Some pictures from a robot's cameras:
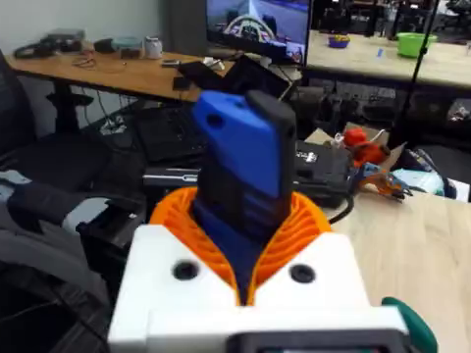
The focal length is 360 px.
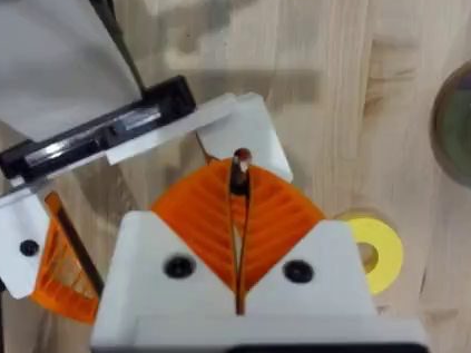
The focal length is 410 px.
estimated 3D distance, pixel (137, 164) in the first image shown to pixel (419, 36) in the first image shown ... 2.05 metres.
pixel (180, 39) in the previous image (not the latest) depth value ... 3.32 metres.
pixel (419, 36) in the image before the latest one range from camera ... 2.28 metres.
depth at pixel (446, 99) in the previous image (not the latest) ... 2.37 metres.
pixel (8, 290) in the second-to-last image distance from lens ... 1.60 metres.
